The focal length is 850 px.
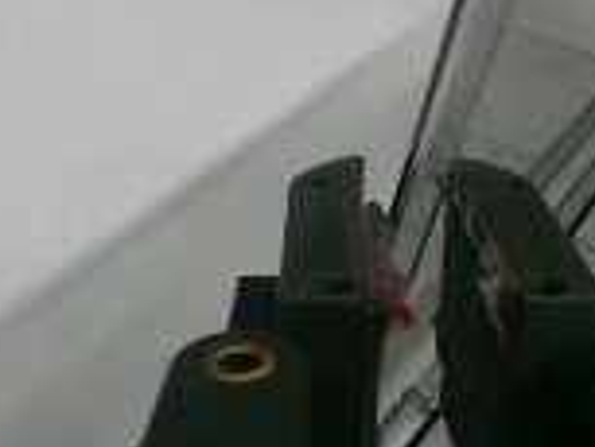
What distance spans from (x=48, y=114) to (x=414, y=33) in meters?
0.143

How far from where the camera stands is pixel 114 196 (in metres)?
0.236

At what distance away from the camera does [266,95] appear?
27.7cm

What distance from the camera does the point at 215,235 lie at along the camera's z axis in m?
0.236

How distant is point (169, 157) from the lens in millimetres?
250

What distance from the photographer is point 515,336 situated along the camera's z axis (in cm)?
7.6

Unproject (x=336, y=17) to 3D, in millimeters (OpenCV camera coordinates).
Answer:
(15, -77, 314)

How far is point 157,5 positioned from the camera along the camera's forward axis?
29.5 centimetres

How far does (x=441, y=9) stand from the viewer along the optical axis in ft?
1.098

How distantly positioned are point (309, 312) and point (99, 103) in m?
0.195

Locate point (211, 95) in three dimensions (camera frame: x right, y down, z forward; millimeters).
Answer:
(-27, -41, 272)

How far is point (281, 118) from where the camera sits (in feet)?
0.892

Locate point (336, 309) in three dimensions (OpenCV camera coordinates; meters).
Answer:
(0.004, 0.008, 0.078)

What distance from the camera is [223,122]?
265 millimetres

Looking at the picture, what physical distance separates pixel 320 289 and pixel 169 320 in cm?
14.0
